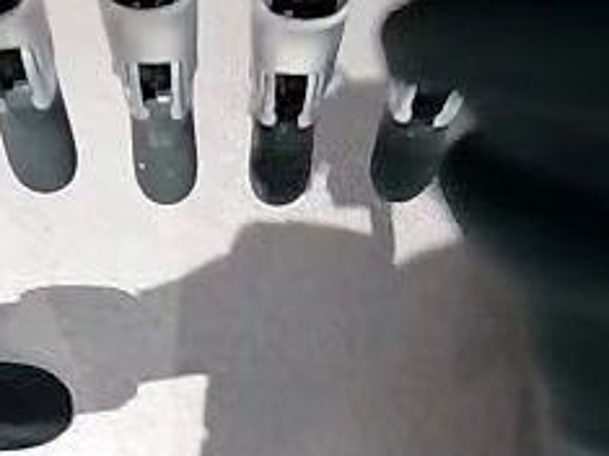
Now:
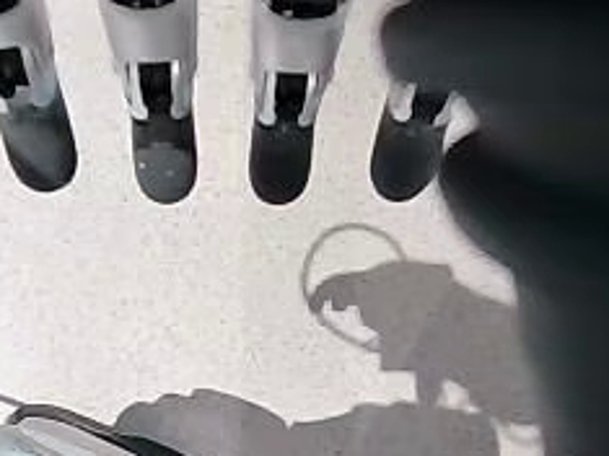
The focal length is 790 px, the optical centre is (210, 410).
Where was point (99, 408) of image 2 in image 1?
out of view
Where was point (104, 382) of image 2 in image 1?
out of view
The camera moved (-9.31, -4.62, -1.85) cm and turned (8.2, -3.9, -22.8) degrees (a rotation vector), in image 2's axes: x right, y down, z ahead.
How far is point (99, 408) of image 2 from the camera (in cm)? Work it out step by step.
Same point in image 1: out of view, so can't triangulate
Depth ≈ 68.9 cm
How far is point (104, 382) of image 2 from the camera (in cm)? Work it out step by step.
Same point in image 1: out of view, so can't triangulate
Depth ≈ 68.9 cm
